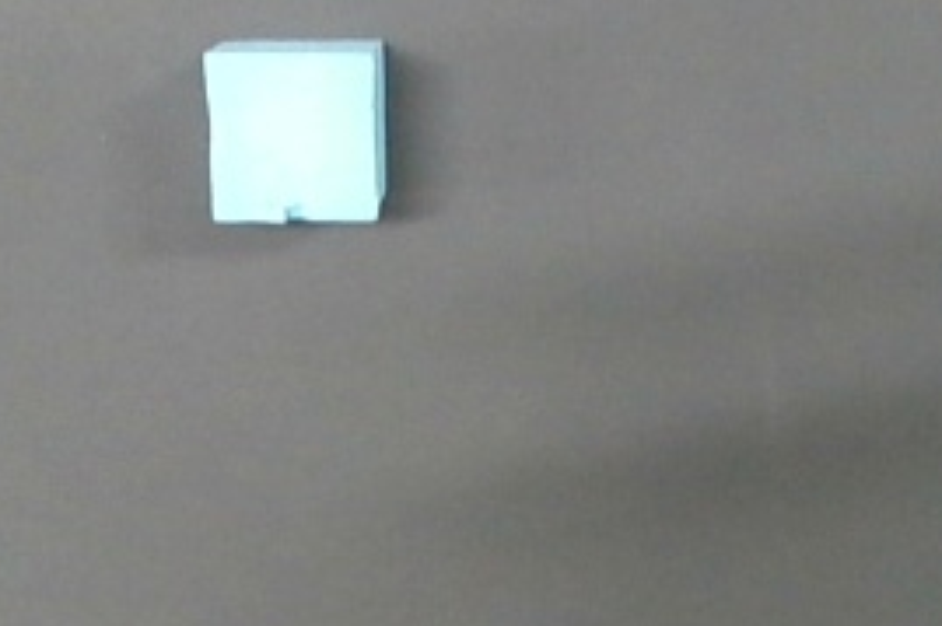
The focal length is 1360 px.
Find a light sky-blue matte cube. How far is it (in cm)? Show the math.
Pixel: (299, 106)
Endpoints: (294, 43), (294, 218)
Size in pixels = 218 − 43 = 175 px
Actual size ≈ 6.2 cm
Depth = focal length × actual size / size in pixels = 1360 × 6.2 / 175 = 48.2 cm
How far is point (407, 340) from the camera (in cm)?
56.5
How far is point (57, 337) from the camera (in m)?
0.563
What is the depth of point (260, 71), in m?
0.477
